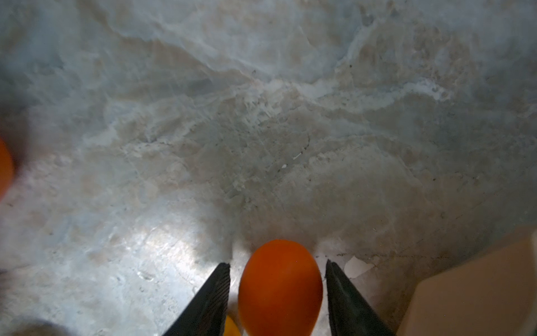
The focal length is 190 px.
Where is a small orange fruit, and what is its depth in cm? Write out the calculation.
Location: (280, 288)
Edges: (239, 287), (322, 287)
Size in pixels = 322 - 239 = 83 px
Actual size ≈ 3.8 cm
Distance from the camera = focal length × actual size / size in pixels = 190 × 3.8 / 83 = 8.7 cm
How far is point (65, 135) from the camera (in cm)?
7.9
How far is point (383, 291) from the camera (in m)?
0.128
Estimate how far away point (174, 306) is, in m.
0.102
